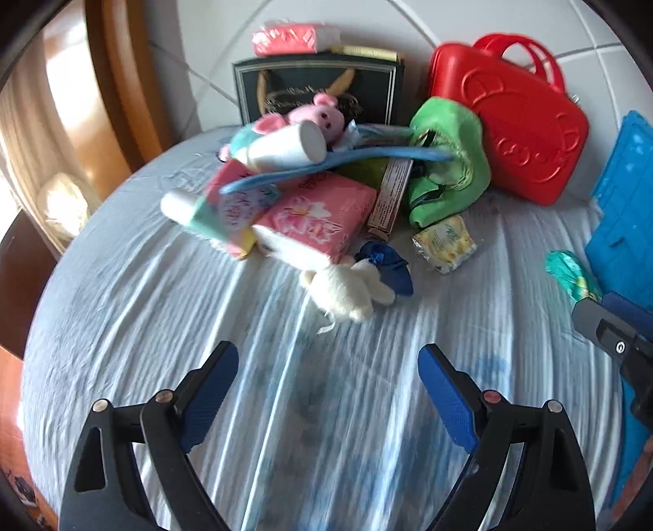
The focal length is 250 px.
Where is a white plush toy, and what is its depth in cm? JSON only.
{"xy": [345, 290], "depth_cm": 19.2}
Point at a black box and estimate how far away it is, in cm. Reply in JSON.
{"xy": [366, 85], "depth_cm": 28.8}
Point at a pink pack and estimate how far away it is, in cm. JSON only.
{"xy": [309, 227], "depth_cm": 23.1}
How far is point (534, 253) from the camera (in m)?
0.277
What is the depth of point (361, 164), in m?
0.286
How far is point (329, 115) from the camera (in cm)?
26.0
